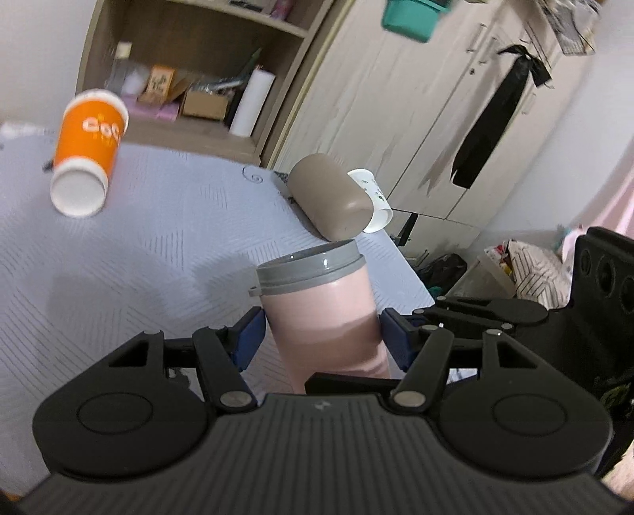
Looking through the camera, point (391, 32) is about 51.7 cm away.
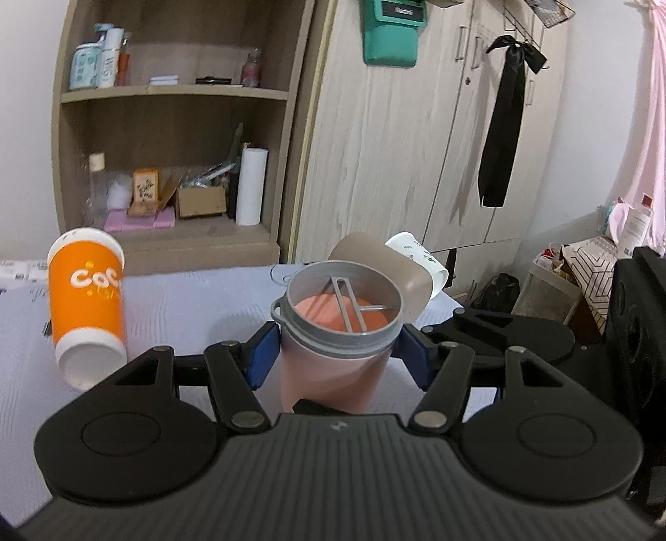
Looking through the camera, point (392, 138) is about 64.3 cm away.
